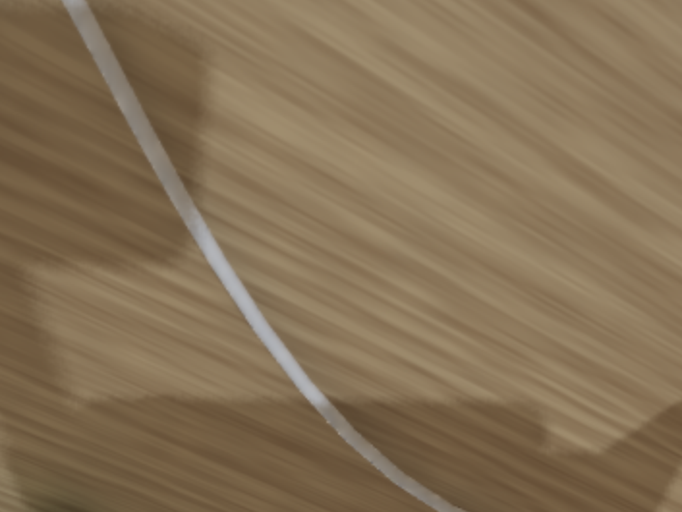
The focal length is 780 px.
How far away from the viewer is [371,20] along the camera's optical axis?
5.47 inches

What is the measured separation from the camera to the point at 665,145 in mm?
145

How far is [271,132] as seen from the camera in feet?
0.50

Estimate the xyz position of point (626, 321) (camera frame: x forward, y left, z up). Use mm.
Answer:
(167, -63, -14)

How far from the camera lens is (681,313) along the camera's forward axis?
164 mm

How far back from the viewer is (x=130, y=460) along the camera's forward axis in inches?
8.04

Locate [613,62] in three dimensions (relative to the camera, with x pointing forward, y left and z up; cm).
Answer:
(13.8, -4.9, 3.5)

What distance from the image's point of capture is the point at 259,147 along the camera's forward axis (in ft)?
0.51

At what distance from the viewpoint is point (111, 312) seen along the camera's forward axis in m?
0.18

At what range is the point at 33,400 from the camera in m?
0.20

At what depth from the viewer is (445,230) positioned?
159 millimetres

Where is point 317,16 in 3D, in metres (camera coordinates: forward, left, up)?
(0.140, 0.004, 0.042)
